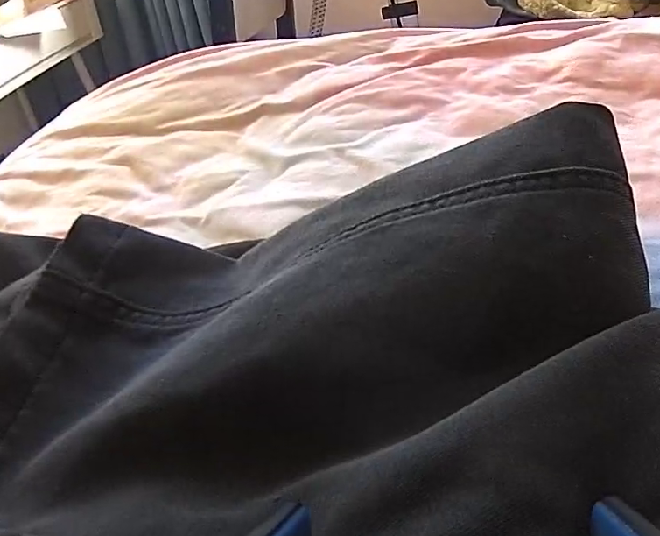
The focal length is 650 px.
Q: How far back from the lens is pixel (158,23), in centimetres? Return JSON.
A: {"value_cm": 183.0}
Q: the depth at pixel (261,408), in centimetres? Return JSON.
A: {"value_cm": 17.4}
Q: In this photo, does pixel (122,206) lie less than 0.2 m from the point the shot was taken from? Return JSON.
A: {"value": false}
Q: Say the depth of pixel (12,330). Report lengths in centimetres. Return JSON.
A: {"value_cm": 23.5}
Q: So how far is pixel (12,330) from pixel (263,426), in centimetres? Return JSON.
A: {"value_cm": 12.6}
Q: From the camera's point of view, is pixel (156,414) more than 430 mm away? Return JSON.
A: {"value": false}
